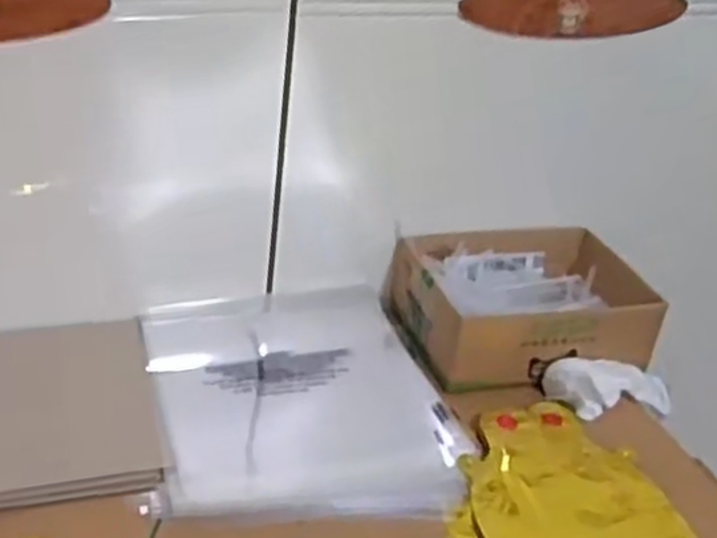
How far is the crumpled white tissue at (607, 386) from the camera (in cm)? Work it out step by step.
Opposite edges: (543, 389), (666, 389)
Physical size ~ 9.6 cm
Size in pixels = 666 - 543 = 123 px
Focal length ~ 870 px
Distance from the camera = focal length * physical size / size in pixels = 870 * 9.6 / 123 = 67.9 cm
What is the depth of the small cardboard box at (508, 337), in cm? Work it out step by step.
Opposite edges: (398, 319), (660, 295)
Physical size ~ 21.8 cm
Size in pixels = sqrt((660 - 398)**2 + (319 - 295)**2) = 263 px
Distance from the camera = focal length * physical size / size in pixels = 870 * 21.8 / 263 = 72.1 cm
